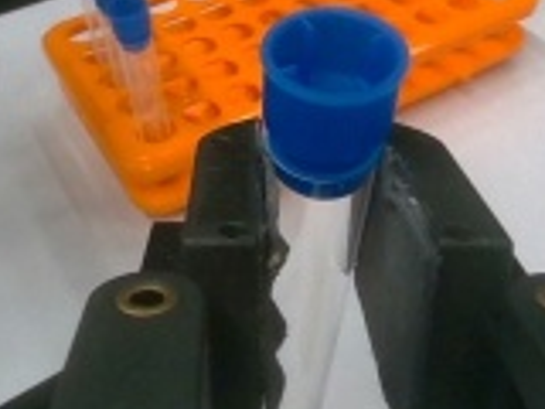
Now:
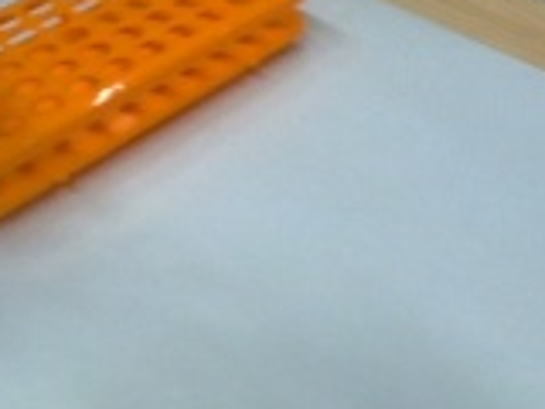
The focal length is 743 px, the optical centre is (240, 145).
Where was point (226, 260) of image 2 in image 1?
hidden
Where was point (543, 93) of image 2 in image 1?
out of view
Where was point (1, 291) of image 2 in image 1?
hidden
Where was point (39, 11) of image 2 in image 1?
out of view
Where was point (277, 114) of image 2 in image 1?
[484, 139]
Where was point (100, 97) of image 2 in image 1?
hidden
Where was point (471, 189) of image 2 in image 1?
out of view
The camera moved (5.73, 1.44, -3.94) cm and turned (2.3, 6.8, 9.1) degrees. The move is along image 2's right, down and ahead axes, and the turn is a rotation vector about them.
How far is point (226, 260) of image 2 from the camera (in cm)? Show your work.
In image 1: hidden, so can't triangulate
Depth by eye ≈ 35.6 cm
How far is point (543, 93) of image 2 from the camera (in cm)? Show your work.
In image 1: out of view, so can't triangulate
Depth by eye ≈ 42.1 cm
